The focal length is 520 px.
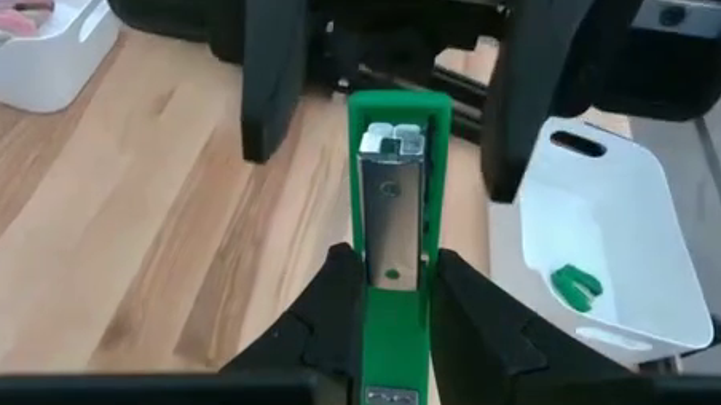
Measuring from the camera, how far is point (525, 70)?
0.10 metres

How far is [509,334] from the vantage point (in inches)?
2.72

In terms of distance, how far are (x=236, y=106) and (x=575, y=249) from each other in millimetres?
335

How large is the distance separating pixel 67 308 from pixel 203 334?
84 mm

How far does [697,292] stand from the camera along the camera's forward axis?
39.1 centimetres

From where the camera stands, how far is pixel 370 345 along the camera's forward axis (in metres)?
0.10

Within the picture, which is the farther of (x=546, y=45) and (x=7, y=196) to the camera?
(x=7, y=196)

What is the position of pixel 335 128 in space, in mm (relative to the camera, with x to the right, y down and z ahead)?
(-23, -69, 481)

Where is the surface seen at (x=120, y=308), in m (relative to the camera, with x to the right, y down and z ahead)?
(-0.154, 0.068, 0.331)

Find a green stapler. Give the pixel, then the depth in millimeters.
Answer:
(396, 235), 90 millimeters

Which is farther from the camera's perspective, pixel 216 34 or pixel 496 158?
pixel 216 34

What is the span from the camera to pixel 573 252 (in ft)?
1.58

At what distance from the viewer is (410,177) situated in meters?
0.08

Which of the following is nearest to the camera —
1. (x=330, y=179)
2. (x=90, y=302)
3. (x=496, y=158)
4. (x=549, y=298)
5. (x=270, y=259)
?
(x=496, y=158)

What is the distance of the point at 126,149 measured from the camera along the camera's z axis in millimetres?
395

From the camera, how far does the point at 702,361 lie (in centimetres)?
166.7

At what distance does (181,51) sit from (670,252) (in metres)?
0.46

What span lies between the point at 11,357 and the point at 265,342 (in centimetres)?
30.6
